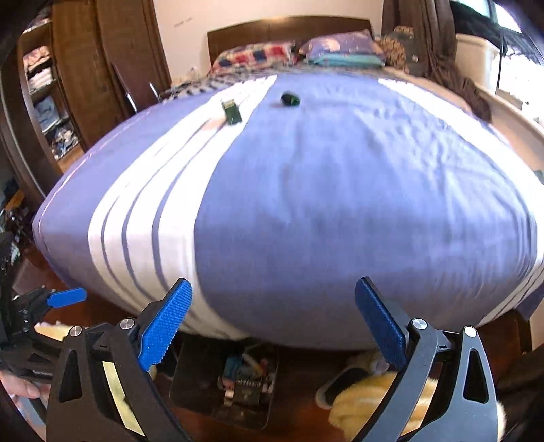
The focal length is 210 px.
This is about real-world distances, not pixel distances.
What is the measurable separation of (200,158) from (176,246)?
0.126 metres

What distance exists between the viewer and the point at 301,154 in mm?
213

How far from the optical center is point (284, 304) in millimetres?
168

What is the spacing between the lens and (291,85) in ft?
1.795

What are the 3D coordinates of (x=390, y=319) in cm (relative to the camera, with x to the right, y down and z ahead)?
(4.9, 3.9, 6.9)

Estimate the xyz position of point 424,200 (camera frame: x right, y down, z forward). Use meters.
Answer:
(0.139, -0.021, 0.153)

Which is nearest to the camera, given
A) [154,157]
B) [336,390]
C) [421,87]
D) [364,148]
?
[364,148]

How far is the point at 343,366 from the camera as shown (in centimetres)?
44.1

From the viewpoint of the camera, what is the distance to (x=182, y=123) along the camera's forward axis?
1.389ft

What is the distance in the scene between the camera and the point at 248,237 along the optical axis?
0.550 feet

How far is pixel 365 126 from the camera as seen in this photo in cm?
25.4

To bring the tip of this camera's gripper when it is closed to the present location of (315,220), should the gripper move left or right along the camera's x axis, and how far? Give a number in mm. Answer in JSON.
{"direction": "right", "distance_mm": 33}

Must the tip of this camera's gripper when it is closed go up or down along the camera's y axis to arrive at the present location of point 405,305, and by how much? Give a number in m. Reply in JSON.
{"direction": "down", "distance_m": 0.035}

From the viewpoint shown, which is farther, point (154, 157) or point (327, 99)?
point (327, 99)

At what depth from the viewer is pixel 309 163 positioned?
0.655 ft

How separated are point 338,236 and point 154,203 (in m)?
0.187

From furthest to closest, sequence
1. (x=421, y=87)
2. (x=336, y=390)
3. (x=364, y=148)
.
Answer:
(x=421, y=87) > (x=336, y=390) > (x=364, y=148)

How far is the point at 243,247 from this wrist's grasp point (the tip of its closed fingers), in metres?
0.048

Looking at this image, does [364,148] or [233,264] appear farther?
[364,148]

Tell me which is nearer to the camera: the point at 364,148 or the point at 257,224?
the point at 257,224

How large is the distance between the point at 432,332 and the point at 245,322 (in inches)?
7.07

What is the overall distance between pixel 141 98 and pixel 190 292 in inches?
76.78

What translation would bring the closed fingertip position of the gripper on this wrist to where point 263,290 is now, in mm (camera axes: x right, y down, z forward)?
(-8, 19, 38)

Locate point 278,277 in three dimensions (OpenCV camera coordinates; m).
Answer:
(0.005, 0.043, 0.162)

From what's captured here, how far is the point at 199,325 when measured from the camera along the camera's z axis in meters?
0.265

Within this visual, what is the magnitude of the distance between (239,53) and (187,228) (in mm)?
1632

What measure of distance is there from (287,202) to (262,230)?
0.031 m
